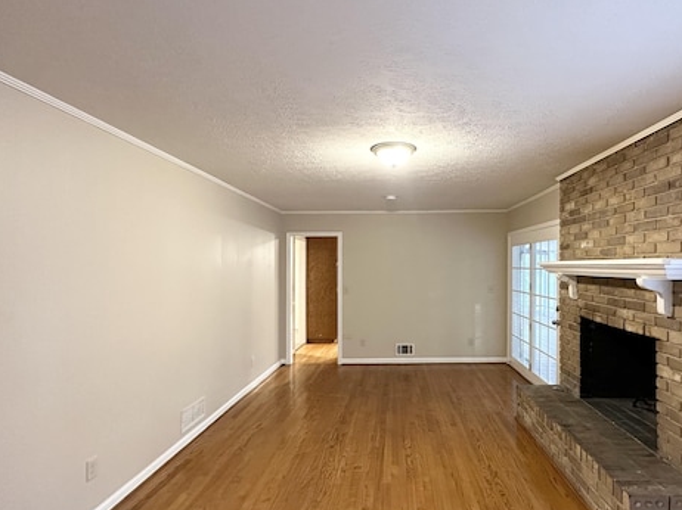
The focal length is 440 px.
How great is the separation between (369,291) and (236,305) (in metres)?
2.26

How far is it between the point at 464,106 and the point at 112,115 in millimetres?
1944

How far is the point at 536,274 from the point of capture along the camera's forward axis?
506cm

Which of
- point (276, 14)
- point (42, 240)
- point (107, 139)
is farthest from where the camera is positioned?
point (107, 139)

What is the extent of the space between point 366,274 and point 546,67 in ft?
16.3

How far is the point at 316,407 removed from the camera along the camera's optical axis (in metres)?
4.66

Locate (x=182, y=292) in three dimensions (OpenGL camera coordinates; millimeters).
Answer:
(-1276, -316, -3765)

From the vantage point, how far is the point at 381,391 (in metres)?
5.18

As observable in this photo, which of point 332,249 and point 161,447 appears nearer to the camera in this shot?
point 161,447

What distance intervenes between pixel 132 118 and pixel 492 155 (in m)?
2.39

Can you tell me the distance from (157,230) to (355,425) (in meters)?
2.42

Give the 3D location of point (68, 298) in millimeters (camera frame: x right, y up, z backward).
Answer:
(-1429, -237, -2516)

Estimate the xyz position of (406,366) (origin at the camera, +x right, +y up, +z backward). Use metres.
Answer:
(1.00, -1.66, -6.36)

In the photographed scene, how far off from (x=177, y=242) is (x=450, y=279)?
13.3 ft

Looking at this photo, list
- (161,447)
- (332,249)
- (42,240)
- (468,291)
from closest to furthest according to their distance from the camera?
(42,240), (161,447), (468,291), (332,249)

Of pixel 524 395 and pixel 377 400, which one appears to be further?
pixel 377 400

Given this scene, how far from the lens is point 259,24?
5.15 ft

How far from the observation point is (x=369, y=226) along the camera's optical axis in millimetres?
6570

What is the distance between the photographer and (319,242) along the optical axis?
894 cm

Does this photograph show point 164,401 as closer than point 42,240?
No

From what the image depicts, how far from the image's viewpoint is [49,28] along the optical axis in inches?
66.6

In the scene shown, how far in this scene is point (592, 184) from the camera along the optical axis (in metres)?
3.28

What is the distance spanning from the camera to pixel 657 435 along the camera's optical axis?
2.49 metres
